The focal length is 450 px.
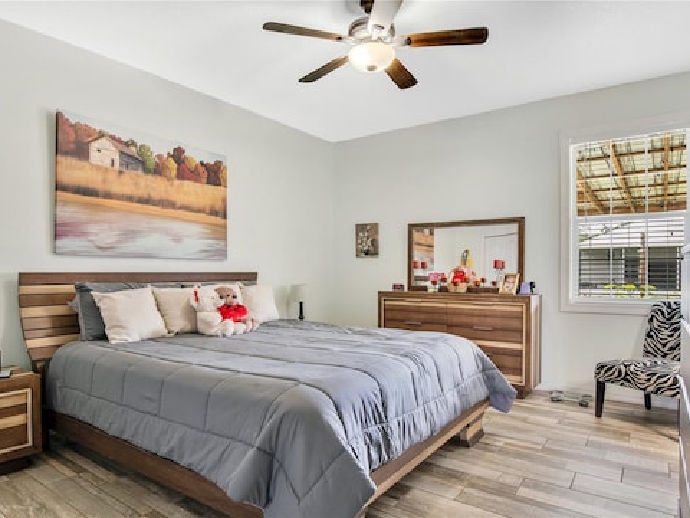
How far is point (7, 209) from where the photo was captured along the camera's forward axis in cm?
286

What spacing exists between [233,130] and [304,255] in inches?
65.7

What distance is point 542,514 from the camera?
2181 mm

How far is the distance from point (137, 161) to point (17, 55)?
1.02 metres

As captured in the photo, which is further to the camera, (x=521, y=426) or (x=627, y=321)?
(x=627, y=321)

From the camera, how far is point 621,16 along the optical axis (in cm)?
296

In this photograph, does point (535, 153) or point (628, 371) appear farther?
point (535, 153)

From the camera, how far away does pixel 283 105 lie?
450cm

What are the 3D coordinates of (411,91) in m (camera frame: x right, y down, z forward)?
(0.60, -1.52, 4.13)

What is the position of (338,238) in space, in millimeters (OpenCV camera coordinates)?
(-94, -270, 5830)

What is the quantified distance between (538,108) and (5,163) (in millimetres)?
4488

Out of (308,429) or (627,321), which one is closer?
(308,429)

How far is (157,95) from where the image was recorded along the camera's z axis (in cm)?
377

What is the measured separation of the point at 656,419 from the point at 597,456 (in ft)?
3.72

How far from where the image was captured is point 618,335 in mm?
4092

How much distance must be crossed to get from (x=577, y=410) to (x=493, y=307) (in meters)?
1.05

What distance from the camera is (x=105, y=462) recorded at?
8.60 ft

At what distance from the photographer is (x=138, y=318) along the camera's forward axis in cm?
303

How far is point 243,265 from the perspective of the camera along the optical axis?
15.1 ft

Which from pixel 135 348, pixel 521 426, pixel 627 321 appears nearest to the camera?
pixel 135 348

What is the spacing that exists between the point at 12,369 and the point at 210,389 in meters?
1.64

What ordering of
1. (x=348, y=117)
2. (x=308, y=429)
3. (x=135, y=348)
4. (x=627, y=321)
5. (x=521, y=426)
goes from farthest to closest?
(x=348, y=117) → (x=627, y=321) → (x=521, y=426) → (x=135, y=348) → (x=308, y=429)

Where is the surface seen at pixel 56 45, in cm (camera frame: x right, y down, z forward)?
(-207, -153, 312)
